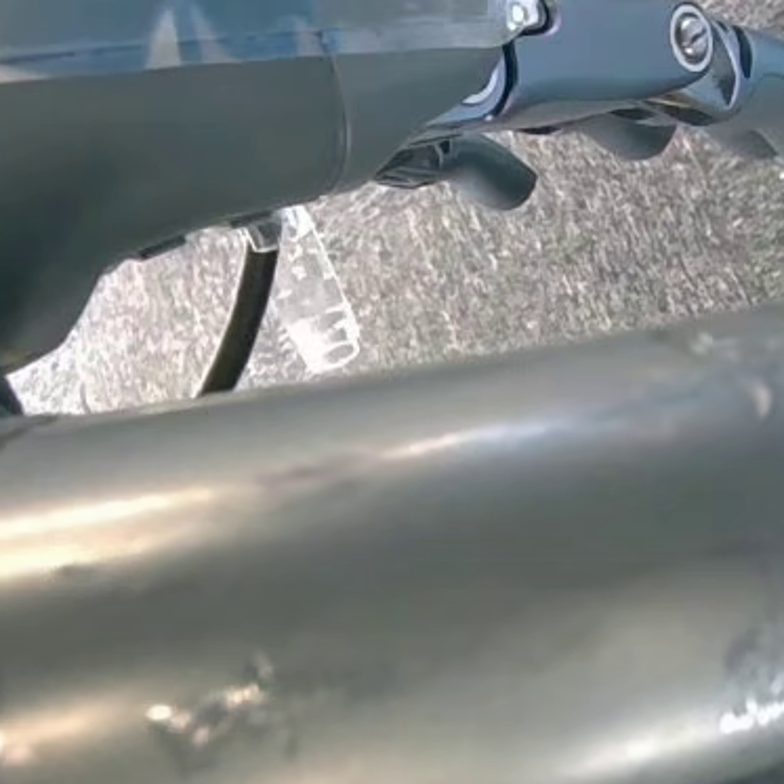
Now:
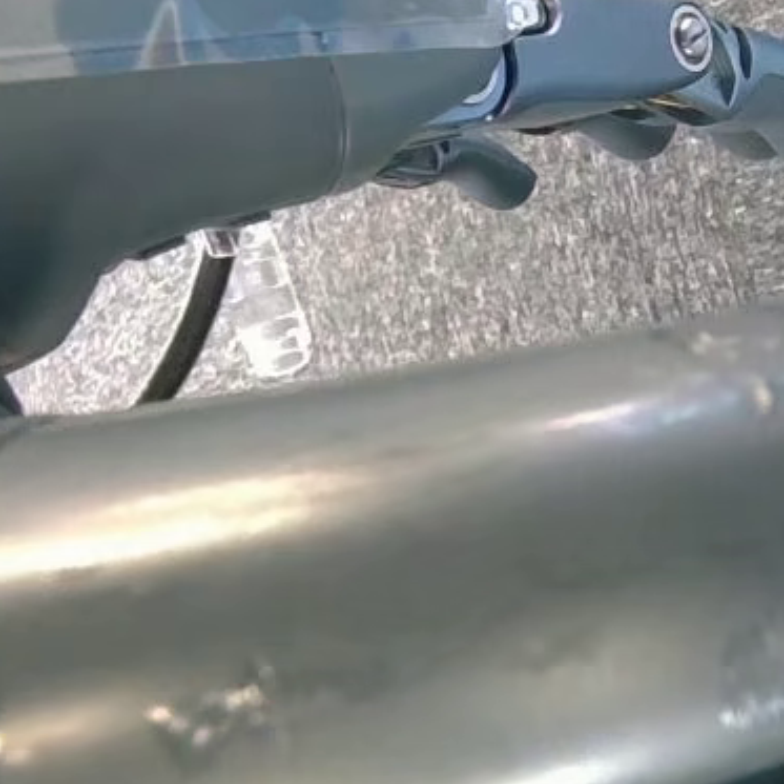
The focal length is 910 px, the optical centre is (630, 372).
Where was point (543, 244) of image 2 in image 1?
[557, 297]
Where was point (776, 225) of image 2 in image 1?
[776, 229]
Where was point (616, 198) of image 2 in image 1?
[618, 237]
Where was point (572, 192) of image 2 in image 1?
[575, 240]
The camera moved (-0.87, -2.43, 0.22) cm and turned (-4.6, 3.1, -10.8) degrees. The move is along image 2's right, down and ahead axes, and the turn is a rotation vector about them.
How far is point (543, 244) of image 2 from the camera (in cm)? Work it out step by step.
In image 1: (557, 297)
Lens distortion: small
With the camera's turn undone = (557, 297) rotated by (4.6, -3.1, 10.8) degrees = (529, 205)
Shift in y = 205 - 244 = -39 px
Pixels from centre = 205 - 372 = -167 px
Depth = (focal length · move down - pixels from centre · move ahead) / shift = (910 · (-2.43) - (-167) · 0.22) / (-39) = (-2211.3 - (-36.74)) / (-39) = -2174.56 / (-39) = 55.8 cm
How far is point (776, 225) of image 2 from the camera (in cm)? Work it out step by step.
In image 1: (776, 229)
Lens distortion: small
With the camera's turn undone = (776, 229) rotated by (4.6, -3.1, 10.8) degrees = (759, 181)
Shift in y = 181 - 225 = -44 px
Pixels from centre = 181 - 372 = -191 px
Depth = (focal length · move down - pixels from centre · move ahead) / shift = (910 · (-2.43) - (-191) · 0.22) / (-44) = (-2211.3 - (-42.02)) / (-44) = -2169.28 / (-44) = 49.3 cm
